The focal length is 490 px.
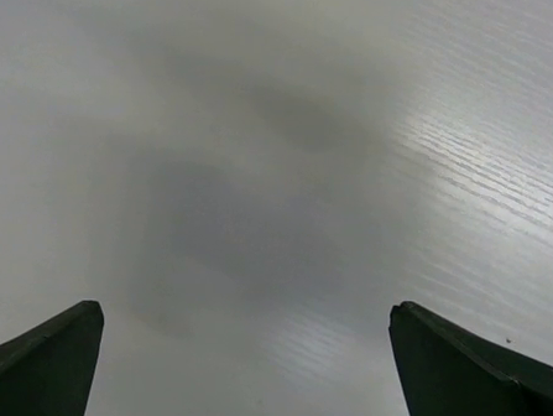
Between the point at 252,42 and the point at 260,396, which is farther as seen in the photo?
the point at 260,396

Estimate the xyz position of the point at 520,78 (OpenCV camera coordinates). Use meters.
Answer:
(0.100, -0.053, 0.208)

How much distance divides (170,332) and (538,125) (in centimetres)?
19.8

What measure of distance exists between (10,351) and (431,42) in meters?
0.193

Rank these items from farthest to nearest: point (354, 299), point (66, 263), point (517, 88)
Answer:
point (66, 263) → point (354, 299) → point (517, 88)

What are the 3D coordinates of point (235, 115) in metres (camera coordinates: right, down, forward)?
(-0.019, -0.043, 0.230)

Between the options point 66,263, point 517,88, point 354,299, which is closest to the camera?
point 517,88

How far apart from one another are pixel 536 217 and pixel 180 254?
0.165 meters

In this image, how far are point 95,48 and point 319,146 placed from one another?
118 millimetres

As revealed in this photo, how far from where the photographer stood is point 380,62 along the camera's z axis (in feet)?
0.708

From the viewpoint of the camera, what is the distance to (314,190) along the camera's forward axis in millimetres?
228

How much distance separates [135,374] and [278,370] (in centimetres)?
8.1

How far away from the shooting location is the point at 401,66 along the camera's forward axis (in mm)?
215

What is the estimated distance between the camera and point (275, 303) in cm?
24.0

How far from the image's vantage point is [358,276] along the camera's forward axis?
0.231 meters

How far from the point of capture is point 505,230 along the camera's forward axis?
8.56 inches

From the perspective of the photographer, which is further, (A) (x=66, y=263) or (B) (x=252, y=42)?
(A) (x=66, y=263)

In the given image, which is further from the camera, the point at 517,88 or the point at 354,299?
the point at 354,299

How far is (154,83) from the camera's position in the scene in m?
0.234

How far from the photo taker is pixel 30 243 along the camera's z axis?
258mm

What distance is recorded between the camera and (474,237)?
0.721 ft

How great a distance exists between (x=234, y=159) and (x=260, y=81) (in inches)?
1.47

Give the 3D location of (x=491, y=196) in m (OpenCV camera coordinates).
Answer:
(0.093, -0.005, 0.216)
